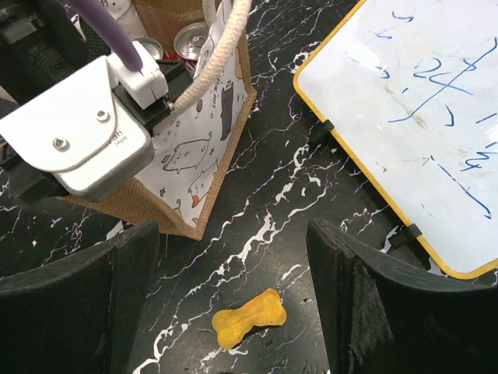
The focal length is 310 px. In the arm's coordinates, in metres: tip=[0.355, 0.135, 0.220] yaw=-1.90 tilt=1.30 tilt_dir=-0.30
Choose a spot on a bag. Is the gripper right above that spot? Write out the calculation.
Bag: at (173, 192)
Spot straight below the gripper: (259, 281)
Error right in the picture ≈ -0.073 m
Error up in the picture ≈ 0.069 m
Picture right, in the arm's axes = (cos(yaw), sin(yaw)) = (cos(-1.90), sin(-1.90)) = (-0.323, -0.946)
Picture up, in the arm's axes = (-sin(yaw), cos(yaw)) = (0.946, -0.323)
Move = error right × picture right + error up × picture up = -0.073 × (-0.323, -0.946) + 0.069 × (0.946, -0.323) = (0.089, 0.047) m
Target = tip + move = (0.355, 0.135) + (0.089, 0.047) = (0.444, 0.182) m
Distance to move = √(0.089² + 0.047²) = 0.101 m
Lined up (within 0.02 m)? 0.101 ≥ 0.02, so no
